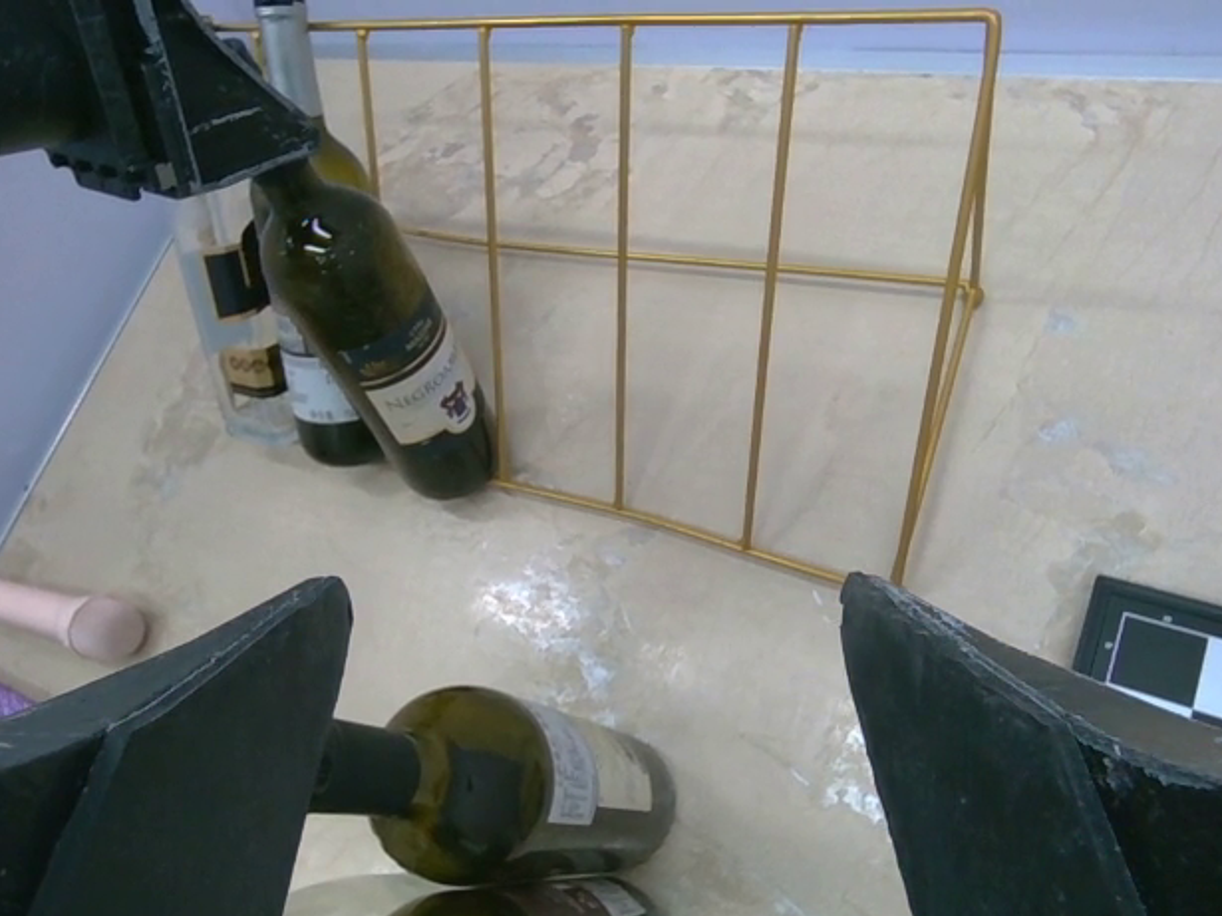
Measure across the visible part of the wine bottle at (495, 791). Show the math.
Actual size ≈ 6.7 cm
Endpoints: (467, 885), (523, 702)
Size in the image = √((523 - 467)² + (885 - 702)²) = 191 px
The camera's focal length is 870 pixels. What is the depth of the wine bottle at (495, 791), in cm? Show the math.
Distance = focal length · actual size / size in the image = 870 · 6.7 / 191 = 30.5 cm
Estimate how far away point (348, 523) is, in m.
0.628
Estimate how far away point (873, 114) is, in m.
0.599
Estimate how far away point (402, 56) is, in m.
0.807
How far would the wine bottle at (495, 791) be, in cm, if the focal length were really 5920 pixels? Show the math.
Distance = focal length · actual size / size in the image = 5920 · 6.7 / 191 = 207.7 cm
